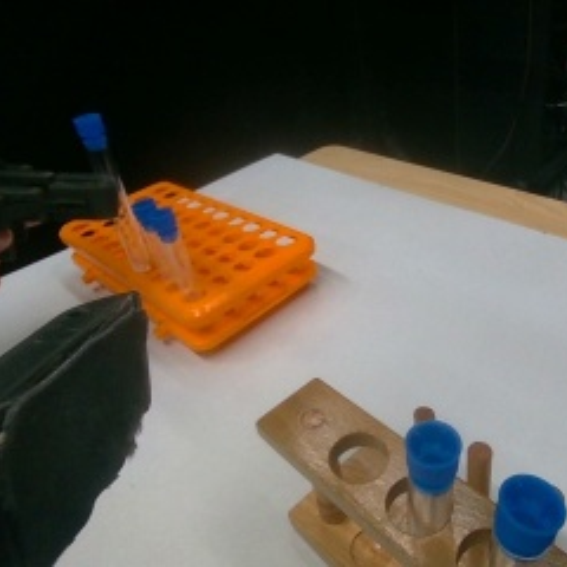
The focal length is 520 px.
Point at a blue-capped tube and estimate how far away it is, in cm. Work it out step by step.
Position in the image: (433, 442)
Edge pixels: (409, 478), (454, 475)
Apparent size = √((454 − 409)² + (478 − 475)²) = 45 px
Physical size ≈ 1.3 cm
Depth = focal length × physical size ÷ apparent size = 520 × 1.3 ÷ 45 = 15.0 cm
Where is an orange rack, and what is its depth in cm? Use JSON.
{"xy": [249, 253], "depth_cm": 40.4}
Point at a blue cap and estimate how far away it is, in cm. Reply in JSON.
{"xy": [530, 511], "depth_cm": 12.9}
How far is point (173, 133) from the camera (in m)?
1.309
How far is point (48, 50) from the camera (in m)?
1.012
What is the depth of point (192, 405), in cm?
34.5
